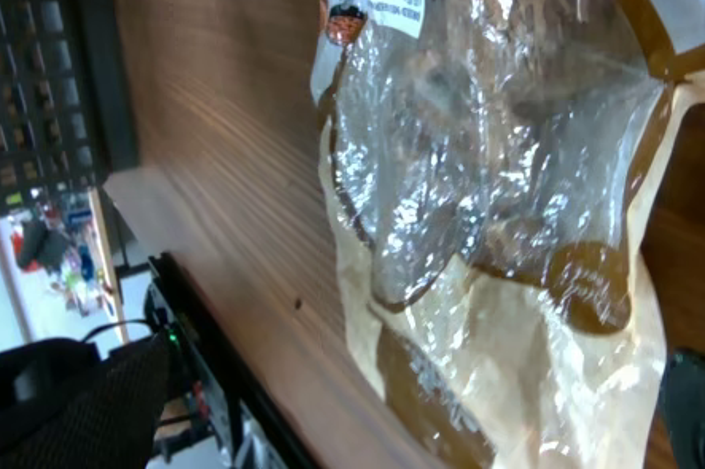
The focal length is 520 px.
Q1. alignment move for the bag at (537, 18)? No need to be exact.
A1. Right: 1 inch and up: 2 inches.

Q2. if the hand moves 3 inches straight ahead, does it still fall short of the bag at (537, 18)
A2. No.

